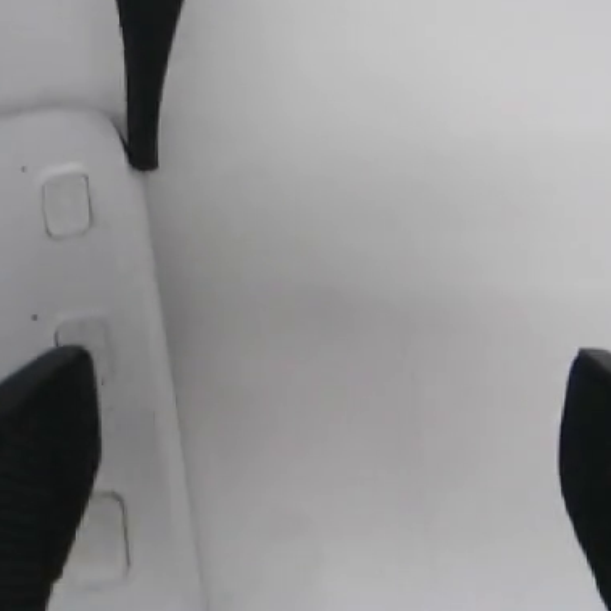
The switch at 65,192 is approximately 1.1 cm in width.
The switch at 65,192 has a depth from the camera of 20.7 cm.
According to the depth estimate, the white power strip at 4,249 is 20.1 cm from the camera.
